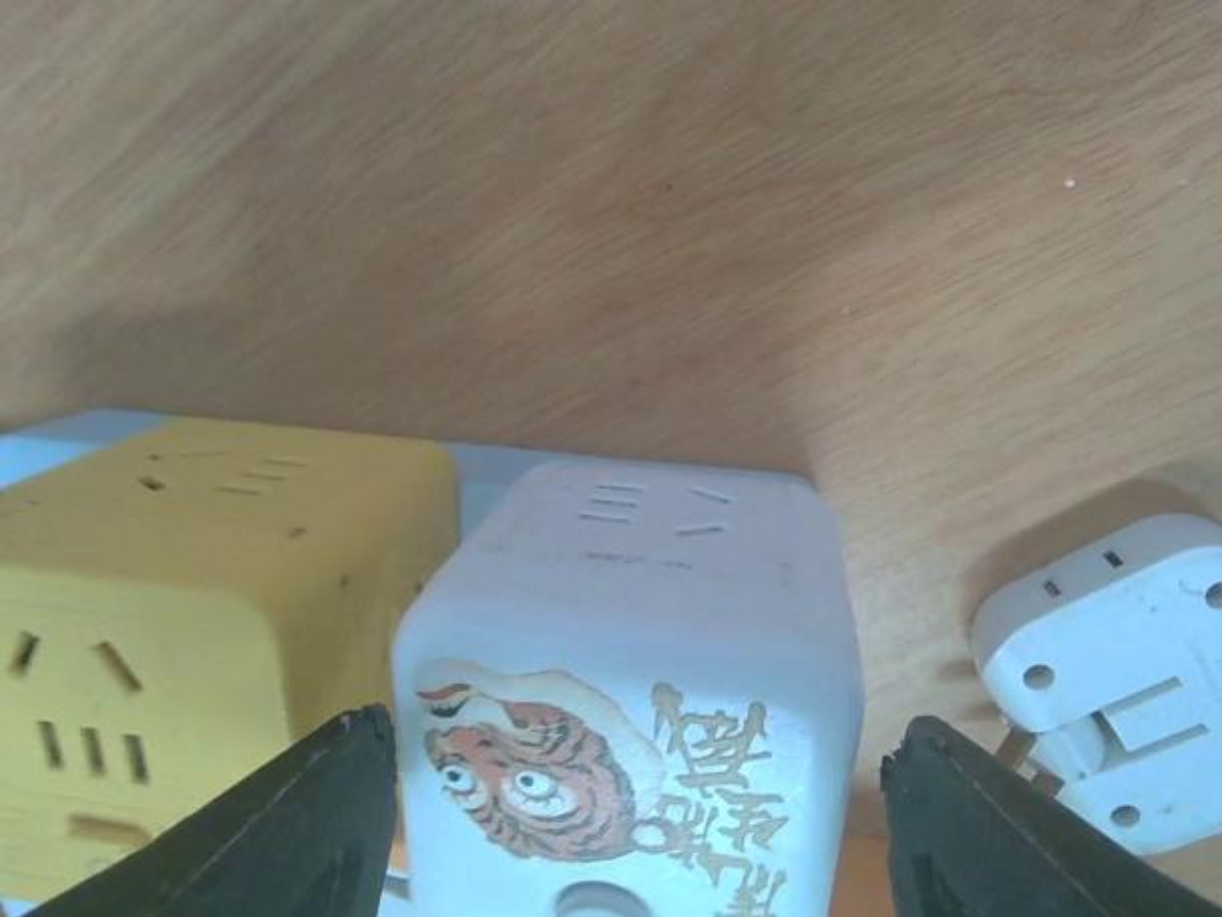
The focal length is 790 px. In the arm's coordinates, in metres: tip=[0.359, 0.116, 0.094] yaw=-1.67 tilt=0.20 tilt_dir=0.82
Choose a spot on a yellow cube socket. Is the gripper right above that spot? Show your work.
Yellow cube socket: pixel (204, 644)
Spot straight below the gripper: (642, 757)
Offset right in the picture ≈ -0.053 m
Offset up in the picture ≈ 0.013 m
Picture right, in the arm's axes = (cos(yaw), sin(yaw)) = (cos(-1.67), sin(-1.67)) = (-0.099, -0.995)
Picture up, in the arm's axes = (-sin(yaw), cos(yaw)) = (0.995, -0.099)
Move = offset right * picture right + offset up * picture up = -0.053 * (-0.099, -0.995) + 0.013 * (0.995, -0.099) = (0.018, 0.051) m
Goal = tip + move = (0.359, 0.116) + (0.018, 0.051) = (0.377, 0.167) m
Length of the move = sqrt(0.018^2 + 0.051^2) = 0.054 m
Lined up (within 0.02 m)? 0.054 >= 0.02, so no
